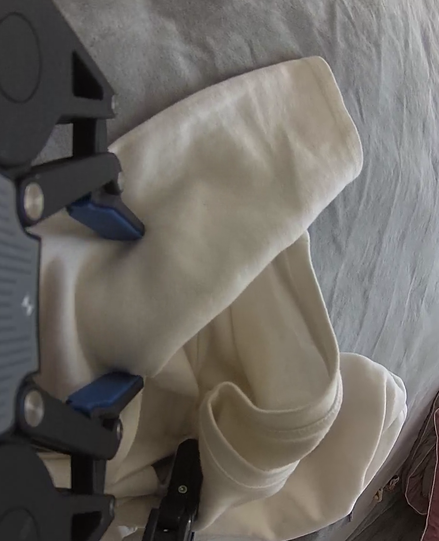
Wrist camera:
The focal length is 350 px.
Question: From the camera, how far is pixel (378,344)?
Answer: roughly 37.9cm

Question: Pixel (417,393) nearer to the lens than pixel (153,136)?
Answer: no

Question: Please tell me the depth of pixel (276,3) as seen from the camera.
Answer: roughly 16.1cm

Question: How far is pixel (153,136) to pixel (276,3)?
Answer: roughly 12.0cm

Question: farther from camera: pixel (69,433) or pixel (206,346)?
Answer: pixel (206,346)

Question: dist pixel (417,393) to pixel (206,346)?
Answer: roughly 61.4cm

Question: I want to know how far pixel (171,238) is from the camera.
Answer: roughly 14.3cm

